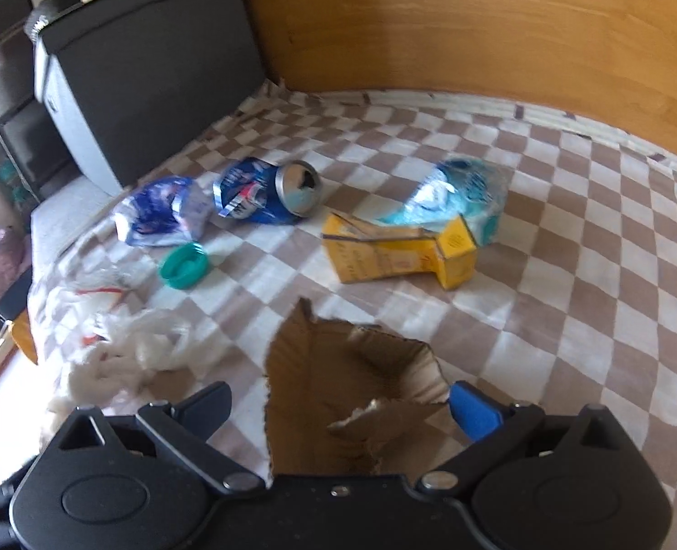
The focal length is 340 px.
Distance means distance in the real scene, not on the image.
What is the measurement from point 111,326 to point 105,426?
195 mm

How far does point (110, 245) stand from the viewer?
0.383 metres

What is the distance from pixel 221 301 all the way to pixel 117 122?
384 mm

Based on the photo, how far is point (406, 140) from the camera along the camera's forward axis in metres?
0.387

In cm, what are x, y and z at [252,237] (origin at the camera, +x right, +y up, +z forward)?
(-8.2, 3.6, 31.6)

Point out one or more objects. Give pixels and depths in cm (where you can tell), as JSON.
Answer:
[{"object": "checked bed cover", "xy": [564, 303], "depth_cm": 19.5}, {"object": "blue wrapper", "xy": [159, 217], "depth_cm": 35.9}, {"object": "crushed clear bottle", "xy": [464, 199]}]

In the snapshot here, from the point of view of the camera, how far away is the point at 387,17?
37.7cm

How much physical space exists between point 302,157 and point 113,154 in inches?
12.16

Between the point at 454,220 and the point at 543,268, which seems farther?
the point at 543,268

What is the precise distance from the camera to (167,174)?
18.45 inches

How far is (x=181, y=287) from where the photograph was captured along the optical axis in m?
0.287

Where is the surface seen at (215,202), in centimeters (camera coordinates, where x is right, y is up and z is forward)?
(-13.4, 8.1, 34.8)

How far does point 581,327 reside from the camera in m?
0.179

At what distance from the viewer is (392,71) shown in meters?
0.442

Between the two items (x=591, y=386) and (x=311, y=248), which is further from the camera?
(x=311, y=248)

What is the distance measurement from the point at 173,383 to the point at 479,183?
267mm

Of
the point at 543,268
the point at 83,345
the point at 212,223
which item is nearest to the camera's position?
the point at 543,268

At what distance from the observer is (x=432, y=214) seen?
0.789ft
